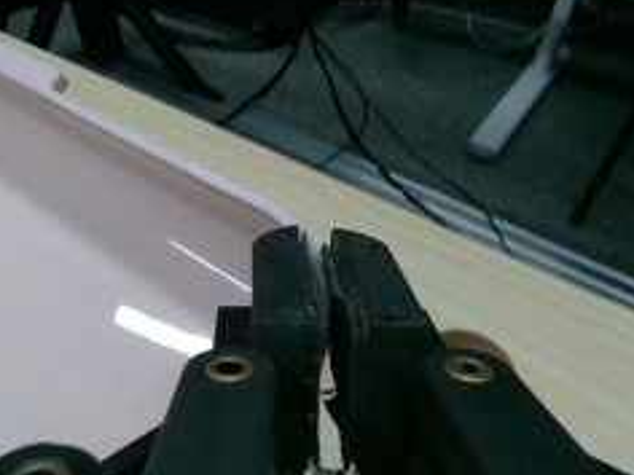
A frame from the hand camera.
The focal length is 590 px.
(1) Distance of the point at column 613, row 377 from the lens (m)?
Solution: around 0.31 m
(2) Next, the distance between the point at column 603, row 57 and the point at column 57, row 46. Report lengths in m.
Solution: around 1.48 m
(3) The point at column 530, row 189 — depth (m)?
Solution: around 1.31 m
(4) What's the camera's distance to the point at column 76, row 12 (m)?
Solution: around 1.42 m
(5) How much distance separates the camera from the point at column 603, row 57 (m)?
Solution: around 1.65 m
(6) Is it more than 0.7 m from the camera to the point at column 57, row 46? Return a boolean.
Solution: true
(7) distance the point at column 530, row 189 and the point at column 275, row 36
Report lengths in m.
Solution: around 0.79 m
